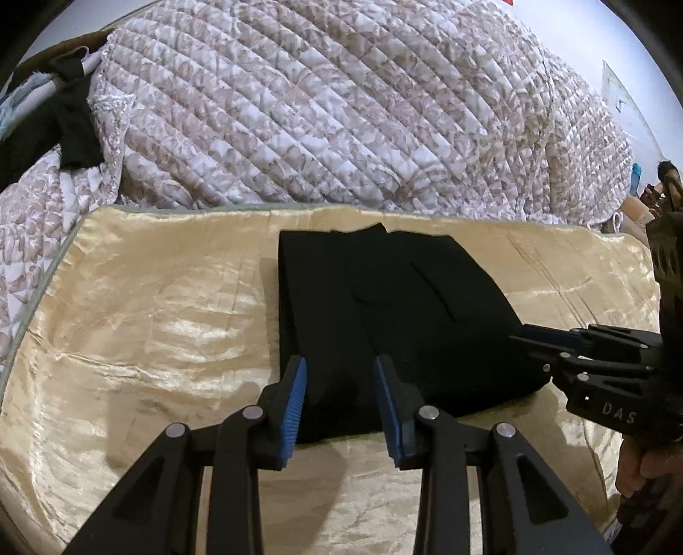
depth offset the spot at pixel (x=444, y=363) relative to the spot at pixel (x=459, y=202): -0.273 meters
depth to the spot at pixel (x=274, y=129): 0.313 meters
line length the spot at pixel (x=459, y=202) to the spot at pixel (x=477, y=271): 0.254 meters
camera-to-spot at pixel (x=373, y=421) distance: 0.143 meters
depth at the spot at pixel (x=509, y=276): 0.277 meters
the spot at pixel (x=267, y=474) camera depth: 0.127 meters
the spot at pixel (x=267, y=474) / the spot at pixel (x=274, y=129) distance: 0.391 meters
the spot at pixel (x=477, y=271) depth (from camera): 0.233 meters
